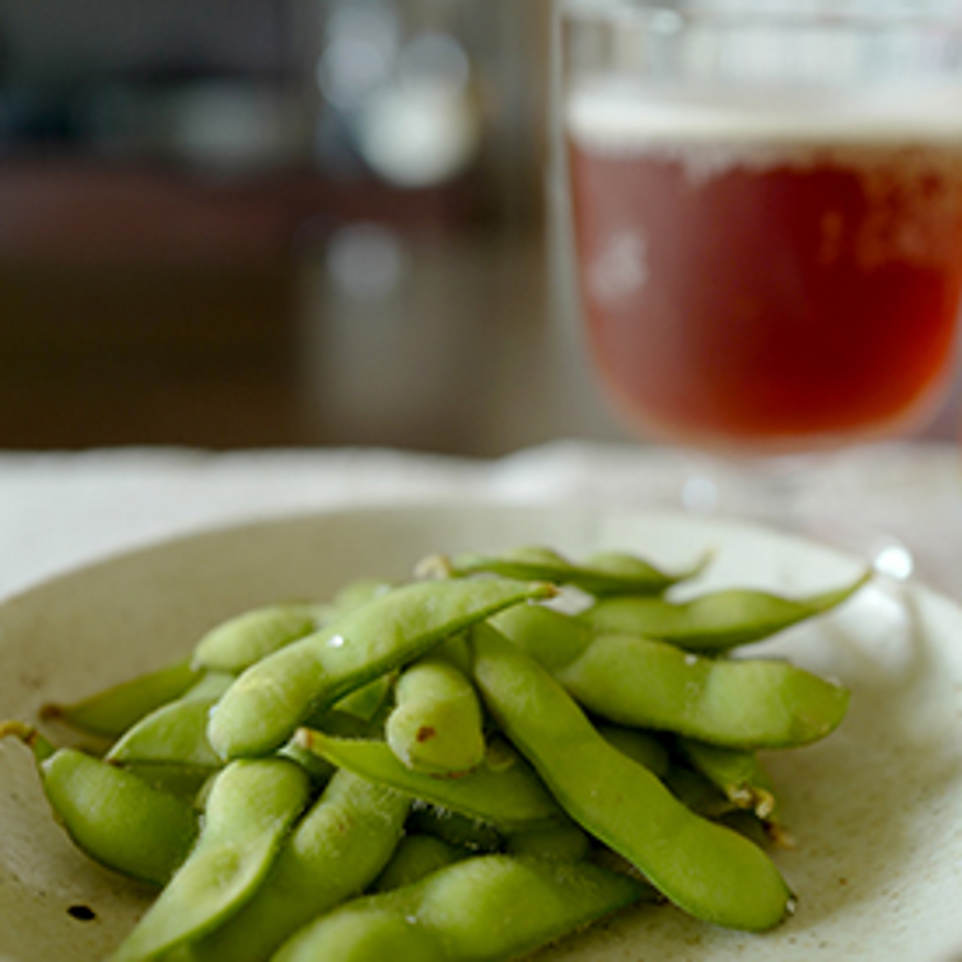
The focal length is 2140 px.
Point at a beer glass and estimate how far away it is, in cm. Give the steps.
Location: (774, 218)
Edge pixels: (743, 453), (806, 15)
Size in pixels = sqrt((806 - 743)**2 + (453 - 15)**2) = 443 px
Real size ~ 8.9 cm
Distance = focal length * real size / size in pixels = 2140 * 8.9 / 443 = 43.0 cm
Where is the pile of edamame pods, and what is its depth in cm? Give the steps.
Location: (435, 778)
Edge pixels: (92, 855), (841, 687)
Size in pixels = sqrt((841 - 92)**2 + (855 - 687)**2) = 768 px
Real size ~ 10.6 cm
Distance = focal length * real size / size in pixels = 2140 * 10.6 / 768 = 29.5 cm
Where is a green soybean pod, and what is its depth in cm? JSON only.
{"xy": [425, 942], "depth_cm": 27.9}
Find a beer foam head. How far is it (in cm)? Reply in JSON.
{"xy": [781, 117], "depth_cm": 40.9}
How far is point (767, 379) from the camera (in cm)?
43.3
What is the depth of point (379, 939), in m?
0.28
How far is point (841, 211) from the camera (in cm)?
41.4
